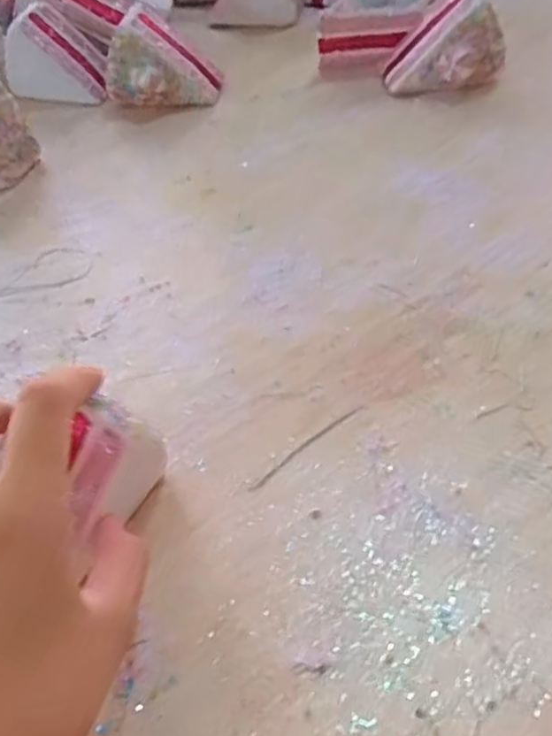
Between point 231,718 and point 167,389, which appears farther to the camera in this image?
point 167,389

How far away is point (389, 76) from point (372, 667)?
469 mm

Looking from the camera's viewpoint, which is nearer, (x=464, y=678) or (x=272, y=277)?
(x=464, y=678)

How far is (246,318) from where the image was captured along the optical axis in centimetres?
39.4

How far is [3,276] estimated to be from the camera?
0.432 metres

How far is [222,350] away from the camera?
376mm

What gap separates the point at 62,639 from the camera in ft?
0.658

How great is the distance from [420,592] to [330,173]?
0.314 meters

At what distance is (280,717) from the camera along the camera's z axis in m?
0.244

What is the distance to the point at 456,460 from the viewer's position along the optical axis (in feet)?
1.053

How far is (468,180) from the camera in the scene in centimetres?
48.0

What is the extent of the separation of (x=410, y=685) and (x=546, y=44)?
0.537 meters

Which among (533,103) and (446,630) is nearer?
(446,630)

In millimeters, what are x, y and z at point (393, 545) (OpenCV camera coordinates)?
(49, 74, 293)

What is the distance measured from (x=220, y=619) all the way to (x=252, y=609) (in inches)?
0.52

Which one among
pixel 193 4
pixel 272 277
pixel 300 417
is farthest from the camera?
pixel 193 4

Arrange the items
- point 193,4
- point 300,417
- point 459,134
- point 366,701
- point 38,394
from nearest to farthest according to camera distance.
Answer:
1. point 38,394
2. point 366,701
3. point 300,417
4. point 459,134
5. point 193,4

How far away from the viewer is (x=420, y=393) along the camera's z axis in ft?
1.147

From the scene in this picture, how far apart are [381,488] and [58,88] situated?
44.9 centimetres

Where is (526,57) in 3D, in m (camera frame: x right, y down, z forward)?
(0.200, -0.248, 0.575)

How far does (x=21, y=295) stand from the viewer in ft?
1.372

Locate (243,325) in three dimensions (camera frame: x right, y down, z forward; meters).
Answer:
(-0.018, -0.024, 0.391)

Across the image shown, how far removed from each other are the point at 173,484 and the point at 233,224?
20.3 centimetres
